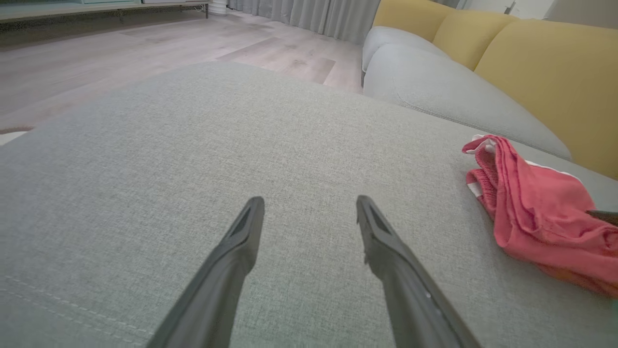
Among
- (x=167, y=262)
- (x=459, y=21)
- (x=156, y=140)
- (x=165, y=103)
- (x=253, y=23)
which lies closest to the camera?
(x=167, y=262)

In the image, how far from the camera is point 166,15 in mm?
2240

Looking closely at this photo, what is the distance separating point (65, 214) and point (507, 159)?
1.185ft

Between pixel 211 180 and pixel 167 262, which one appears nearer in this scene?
pixel 167 262

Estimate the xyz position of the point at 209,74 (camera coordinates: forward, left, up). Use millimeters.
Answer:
(383, 163, 182)

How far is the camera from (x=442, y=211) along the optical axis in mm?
223

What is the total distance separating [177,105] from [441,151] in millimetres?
336

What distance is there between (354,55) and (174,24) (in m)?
1.816

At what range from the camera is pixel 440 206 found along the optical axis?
228mm

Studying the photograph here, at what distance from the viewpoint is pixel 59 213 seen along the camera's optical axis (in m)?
0.160

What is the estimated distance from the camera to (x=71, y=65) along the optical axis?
1.082 m

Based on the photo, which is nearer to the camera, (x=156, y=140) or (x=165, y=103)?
(x=156, y=140)

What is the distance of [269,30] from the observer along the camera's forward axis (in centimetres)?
270.4

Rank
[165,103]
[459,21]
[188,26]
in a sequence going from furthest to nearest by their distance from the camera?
[188,26]
[459,21]
[165,103]

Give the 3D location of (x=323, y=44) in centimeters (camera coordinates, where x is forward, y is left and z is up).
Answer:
(270.3, -16.8, 162.1)

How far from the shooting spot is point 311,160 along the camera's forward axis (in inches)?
9.49

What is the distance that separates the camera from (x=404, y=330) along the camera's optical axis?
0.062 metres

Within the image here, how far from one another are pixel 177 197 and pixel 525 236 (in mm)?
270

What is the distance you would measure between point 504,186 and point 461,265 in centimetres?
7.7

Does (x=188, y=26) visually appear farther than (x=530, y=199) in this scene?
Yes

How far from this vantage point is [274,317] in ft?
0.473

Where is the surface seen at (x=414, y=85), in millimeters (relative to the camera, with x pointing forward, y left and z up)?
(699, -317, 297)

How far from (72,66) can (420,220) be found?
1.635 m
